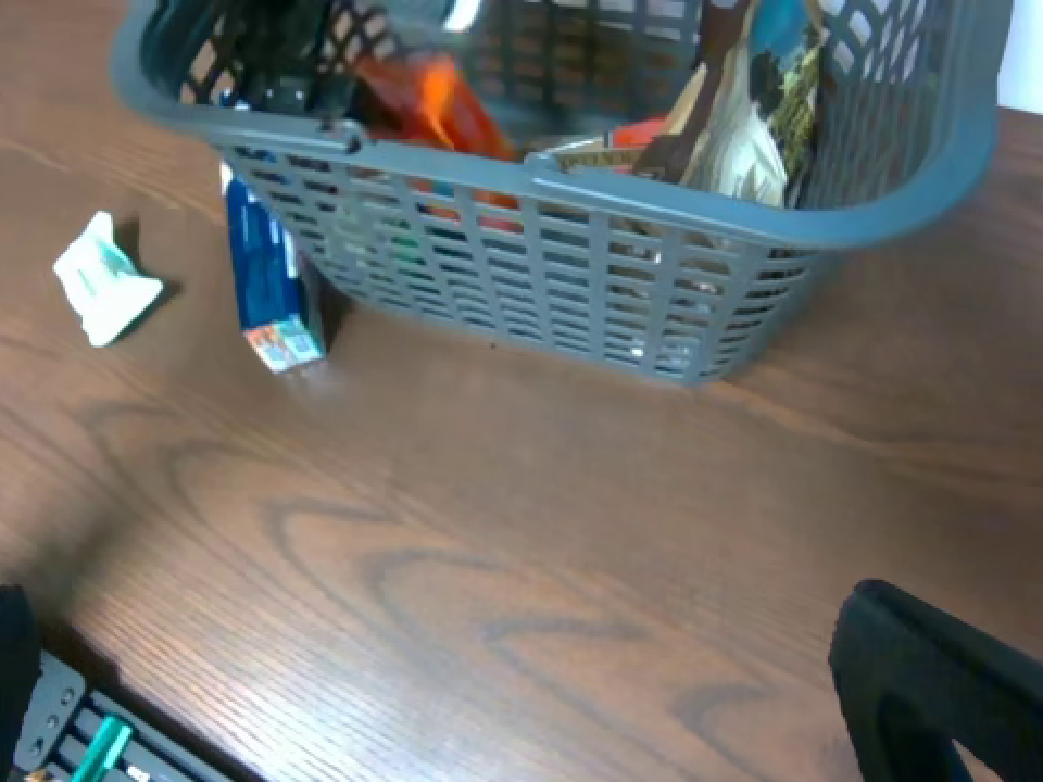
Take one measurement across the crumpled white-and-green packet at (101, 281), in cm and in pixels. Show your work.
Actual size ≈ 6.8 cm
Endpoints: (71, 305), (131, 259)
Size in the image = √((131 − 71)² + (305 − 259)²) = 76 px
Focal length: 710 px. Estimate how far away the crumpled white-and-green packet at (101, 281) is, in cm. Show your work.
Depth = focal length × actual size ÷ size in the image = 710 × 6.8 ÷ 76 = 63.5 cm
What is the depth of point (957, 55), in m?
0.296
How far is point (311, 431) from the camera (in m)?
0.584
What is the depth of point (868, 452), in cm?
50.5
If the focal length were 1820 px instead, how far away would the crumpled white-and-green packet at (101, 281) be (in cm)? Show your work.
Depth = focal length × actual size ÷ size in the image = 1820 × 6.8 ÷ 76 = 162.8 cm
